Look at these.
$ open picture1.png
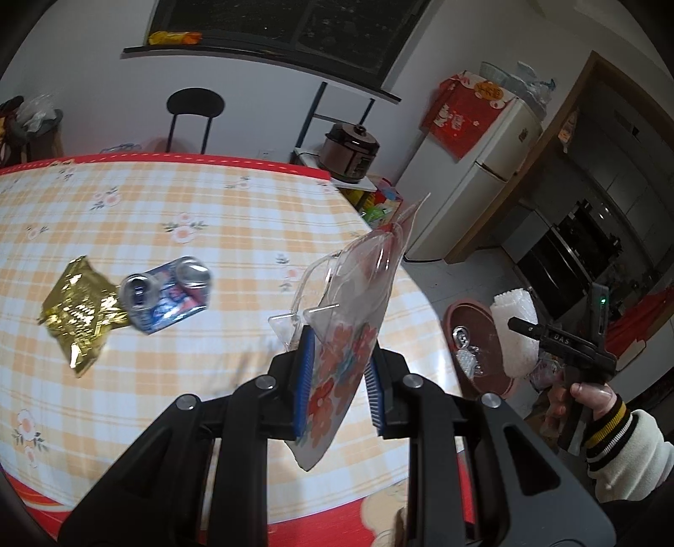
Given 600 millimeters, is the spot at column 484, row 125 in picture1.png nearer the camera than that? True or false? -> false
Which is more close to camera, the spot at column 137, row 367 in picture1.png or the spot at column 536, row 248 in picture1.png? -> The spot at column 137, row 367 in picture1.png sits closer.
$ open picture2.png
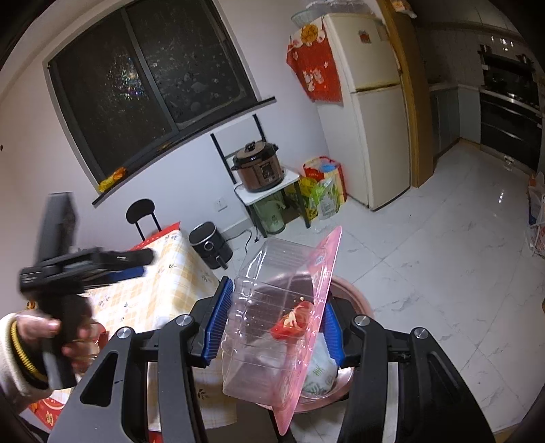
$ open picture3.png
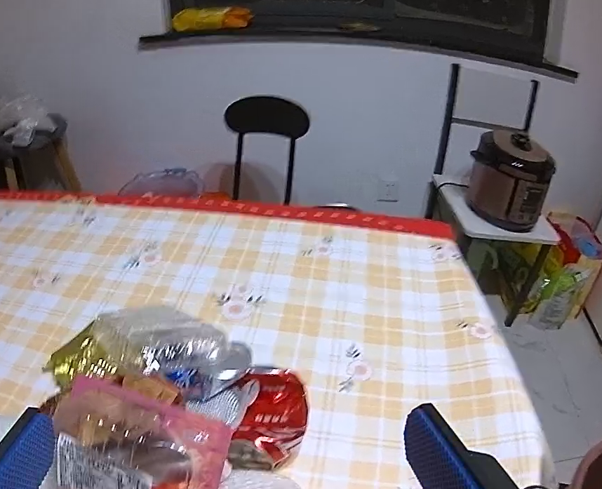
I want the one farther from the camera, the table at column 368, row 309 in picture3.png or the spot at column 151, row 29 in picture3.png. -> The spot at column 151, row 29 in picture3.png is the more distant one.
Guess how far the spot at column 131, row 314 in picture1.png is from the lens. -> The depth is 210 millimeters.
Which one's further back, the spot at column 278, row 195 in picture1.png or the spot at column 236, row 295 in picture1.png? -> My answer is the spot at column 278, row 195 in picture1.png.
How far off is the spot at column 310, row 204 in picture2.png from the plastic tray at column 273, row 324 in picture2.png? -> That's roughly 1442 millimeters.
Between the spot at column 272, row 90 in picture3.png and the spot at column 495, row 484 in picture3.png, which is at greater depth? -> The spot at column 272, row 90 in picture3.png, it's more distant.
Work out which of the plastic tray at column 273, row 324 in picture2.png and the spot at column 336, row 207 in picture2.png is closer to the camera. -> The closer one is the plastic tray at column 273, row 324 in picture2.png.
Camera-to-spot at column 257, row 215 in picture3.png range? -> Estimated at 727 millimeters.
